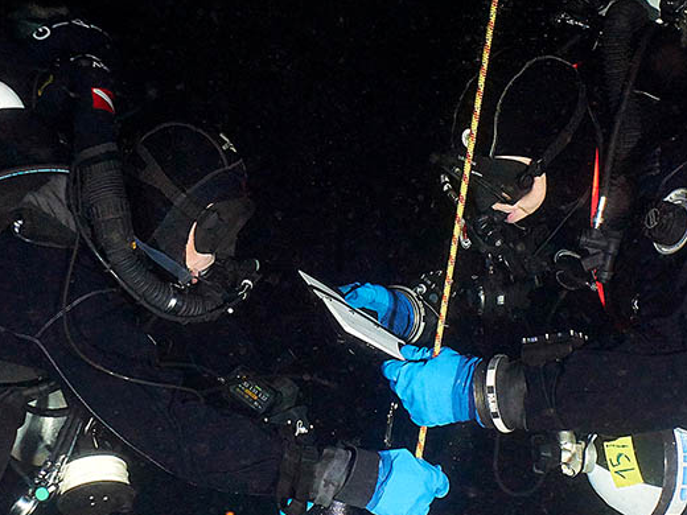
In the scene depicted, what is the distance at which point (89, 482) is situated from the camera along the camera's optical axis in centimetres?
310

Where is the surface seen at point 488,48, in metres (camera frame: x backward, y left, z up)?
(-3.12, -0.49, 0.72)

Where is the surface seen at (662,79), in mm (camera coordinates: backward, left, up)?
(-2743, -954, 533)

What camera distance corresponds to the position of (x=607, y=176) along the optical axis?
2.59 meters

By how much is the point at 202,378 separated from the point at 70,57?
144cm

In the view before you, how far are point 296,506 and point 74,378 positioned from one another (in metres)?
0.85

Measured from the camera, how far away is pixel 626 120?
8.71ft

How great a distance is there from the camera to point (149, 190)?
93.3 inches

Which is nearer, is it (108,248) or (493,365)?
(108,248)

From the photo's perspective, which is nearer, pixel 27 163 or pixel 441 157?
pixel 27 163

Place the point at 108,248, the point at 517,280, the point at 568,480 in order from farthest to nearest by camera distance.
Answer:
the point at 568,480 → the point at 517,280 → the point at 108,248

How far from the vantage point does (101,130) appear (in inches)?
89.6

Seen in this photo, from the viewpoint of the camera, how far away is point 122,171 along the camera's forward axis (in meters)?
2.31

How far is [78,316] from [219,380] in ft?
2.19

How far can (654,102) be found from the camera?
2752 mm

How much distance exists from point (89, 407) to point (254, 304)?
1.43 metres

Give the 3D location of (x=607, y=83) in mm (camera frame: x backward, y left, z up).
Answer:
(-2697, -776, 513)

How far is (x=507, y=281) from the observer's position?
11.0ft

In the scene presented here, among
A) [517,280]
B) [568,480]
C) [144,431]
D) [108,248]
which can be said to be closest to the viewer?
[108,248]

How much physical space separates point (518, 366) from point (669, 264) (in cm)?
53

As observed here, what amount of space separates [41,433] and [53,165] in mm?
1294
